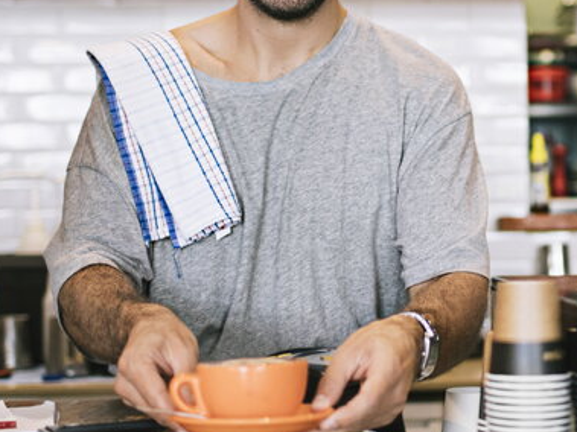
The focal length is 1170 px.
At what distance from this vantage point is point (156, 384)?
123cm

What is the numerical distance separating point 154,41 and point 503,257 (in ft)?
7.81

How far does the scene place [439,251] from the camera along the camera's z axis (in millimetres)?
1643

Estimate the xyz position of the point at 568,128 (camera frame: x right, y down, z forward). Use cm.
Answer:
(142, -44, 580)

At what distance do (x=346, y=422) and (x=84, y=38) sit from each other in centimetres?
296

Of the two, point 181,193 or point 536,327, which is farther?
point 181,193

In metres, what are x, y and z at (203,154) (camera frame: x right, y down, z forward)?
(-0.12, -0.09, 1.67)

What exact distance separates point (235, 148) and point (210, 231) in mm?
143

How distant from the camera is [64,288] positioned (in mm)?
1645

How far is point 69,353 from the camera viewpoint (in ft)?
11.1

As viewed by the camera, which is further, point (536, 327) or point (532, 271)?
point (532, 271)

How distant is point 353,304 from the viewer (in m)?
1.75

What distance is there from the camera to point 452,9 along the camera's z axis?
12.7 ft

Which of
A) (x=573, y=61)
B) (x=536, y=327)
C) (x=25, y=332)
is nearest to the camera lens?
(x=536, y=327)

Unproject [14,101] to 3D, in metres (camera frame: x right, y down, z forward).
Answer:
(-0.90, -0.38, 3.94)

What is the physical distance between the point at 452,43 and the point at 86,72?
1230mm

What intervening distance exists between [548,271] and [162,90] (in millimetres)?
2406

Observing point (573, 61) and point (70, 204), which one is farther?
point (573, 61)

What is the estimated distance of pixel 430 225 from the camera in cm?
167

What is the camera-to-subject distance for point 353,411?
118 cm

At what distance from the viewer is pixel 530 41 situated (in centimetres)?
513

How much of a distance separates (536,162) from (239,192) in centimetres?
248

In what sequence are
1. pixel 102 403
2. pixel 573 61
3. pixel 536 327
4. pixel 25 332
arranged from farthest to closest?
pixel 573 61 → pixel 25 332 → pixel 102 403 → pixel 536 327
